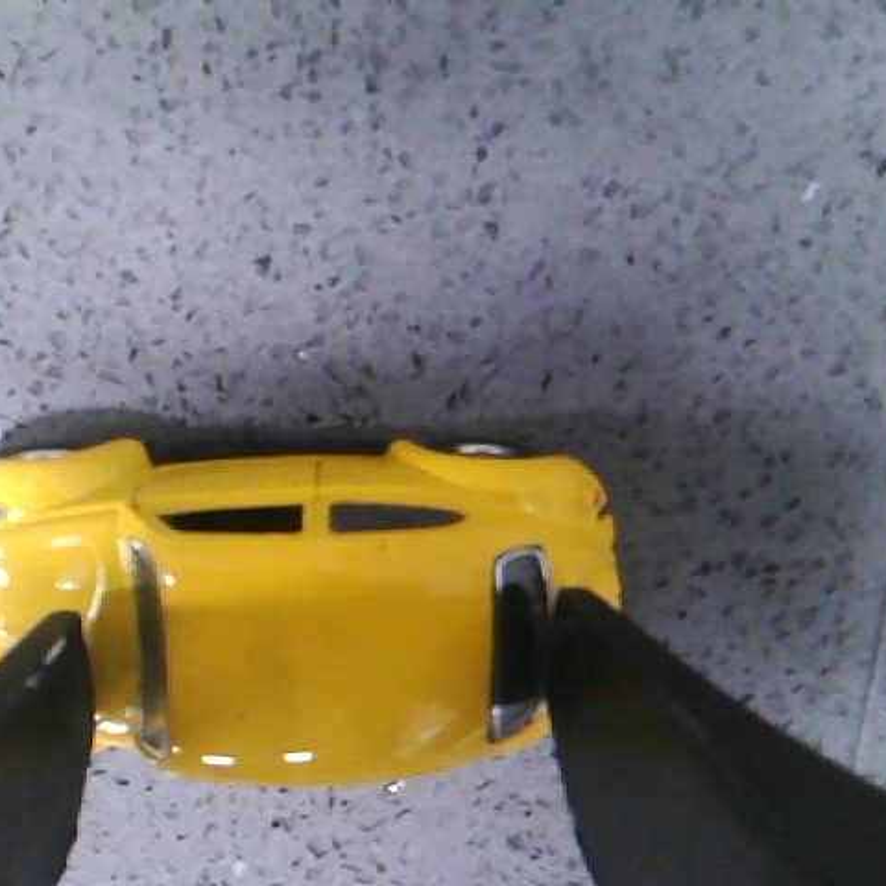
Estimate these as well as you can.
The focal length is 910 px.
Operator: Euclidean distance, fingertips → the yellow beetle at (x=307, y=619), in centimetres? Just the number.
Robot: 0.8
